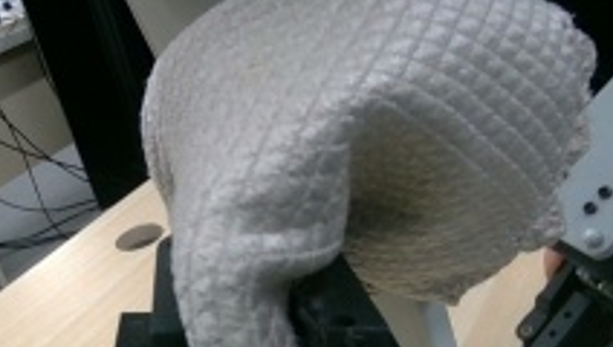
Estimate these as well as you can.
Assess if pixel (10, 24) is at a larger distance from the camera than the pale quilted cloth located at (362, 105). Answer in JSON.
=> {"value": true}
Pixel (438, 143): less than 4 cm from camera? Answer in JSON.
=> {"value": false}
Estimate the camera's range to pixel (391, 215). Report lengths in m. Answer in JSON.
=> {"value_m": 0.093}
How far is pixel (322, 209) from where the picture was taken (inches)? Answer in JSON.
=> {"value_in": 3.1}
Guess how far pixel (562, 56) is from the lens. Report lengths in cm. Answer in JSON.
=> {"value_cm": 8.6}
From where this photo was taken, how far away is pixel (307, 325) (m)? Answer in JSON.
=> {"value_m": 0.078}
